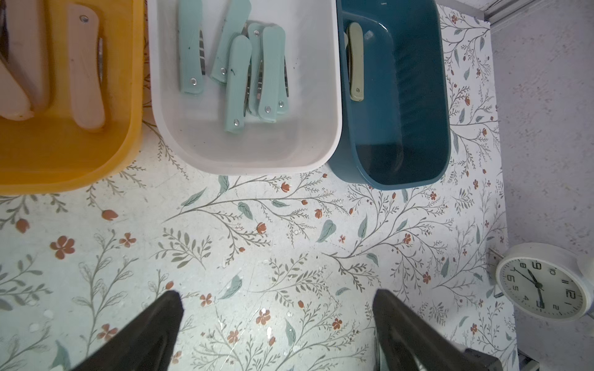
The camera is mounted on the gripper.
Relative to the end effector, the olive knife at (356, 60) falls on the right.
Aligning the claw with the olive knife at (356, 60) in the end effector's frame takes 10.0 cm to the right and 10.1 cm up.
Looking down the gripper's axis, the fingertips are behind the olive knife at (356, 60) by 25.9 cm.
